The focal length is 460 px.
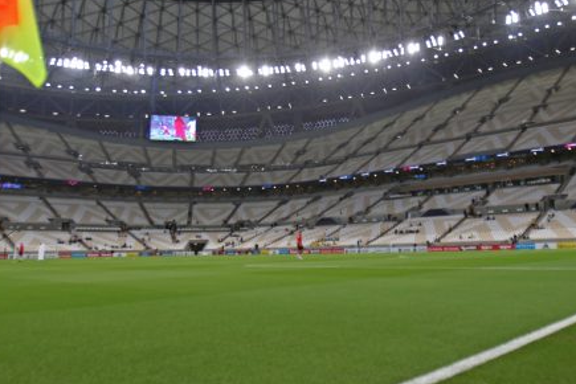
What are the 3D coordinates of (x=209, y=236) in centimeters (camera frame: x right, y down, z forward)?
(-911, 529, 5465)

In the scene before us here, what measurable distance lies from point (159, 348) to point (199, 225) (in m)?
53.6

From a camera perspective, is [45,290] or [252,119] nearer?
[45,290]

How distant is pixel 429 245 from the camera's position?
3793cm

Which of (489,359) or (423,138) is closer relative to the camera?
(489,359)

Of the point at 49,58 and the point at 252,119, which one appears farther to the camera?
the point at 252,119

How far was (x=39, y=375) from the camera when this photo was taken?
3086 millimetres

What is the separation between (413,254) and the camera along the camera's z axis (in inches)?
1167

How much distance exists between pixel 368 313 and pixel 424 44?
41712 mm

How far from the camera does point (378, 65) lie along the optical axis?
48.2 metres

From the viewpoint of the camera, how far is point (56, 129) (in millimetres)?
59003

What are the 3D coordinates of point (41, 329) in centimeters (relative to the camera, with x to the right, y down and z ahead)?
(-262, 147, 498)

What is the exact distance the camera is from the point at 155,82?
56.2 m

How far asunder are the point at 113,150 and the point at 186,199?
11084 millimetres

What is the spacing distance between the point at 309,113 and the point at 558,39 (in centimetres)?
3011

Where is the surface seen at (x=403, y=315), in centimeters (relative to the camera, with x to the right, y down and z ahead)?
(130, 140, 510)

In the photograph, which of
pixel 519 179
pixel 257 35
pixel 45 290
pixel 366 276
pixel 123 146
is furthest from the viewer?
pixel 123 146

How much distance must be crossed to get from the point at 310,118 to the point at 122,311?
5881 centimetres

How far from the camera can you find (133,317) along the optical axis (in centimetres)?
569

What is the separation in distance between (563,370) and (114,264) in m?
24.0

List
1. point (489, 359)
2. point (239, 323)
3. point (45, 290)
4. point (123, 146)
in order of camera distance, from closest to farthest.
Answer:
point (489, 359), point (239, 323), point (45, 290), point (123, 146)

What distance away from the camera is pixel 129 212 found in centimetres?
5537

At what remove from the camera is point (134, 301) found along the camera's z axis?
742cm
